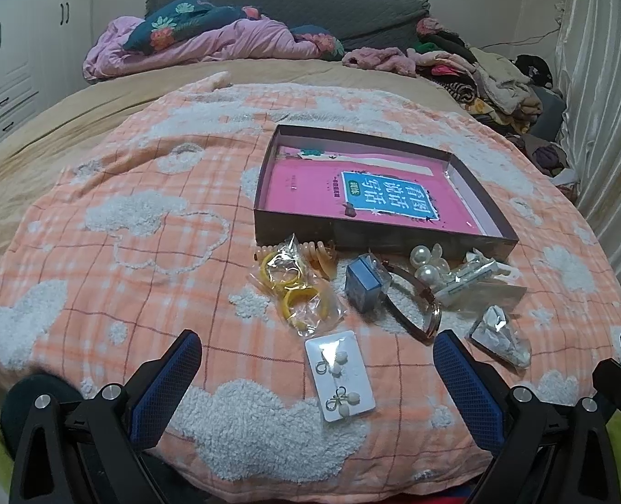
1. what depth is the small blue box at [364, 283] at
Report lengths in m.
0.214 m
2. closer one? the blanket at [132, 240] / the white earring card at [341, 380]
The white earring card
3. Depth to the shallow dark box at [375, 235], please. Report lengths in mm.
262 mm
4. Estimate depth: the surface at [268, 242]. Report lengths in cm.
26.8 cm
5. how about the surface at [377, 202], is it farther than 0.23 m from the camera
Yes
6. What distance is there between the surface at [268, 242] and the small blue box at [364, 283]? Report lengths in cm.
10.4 cm
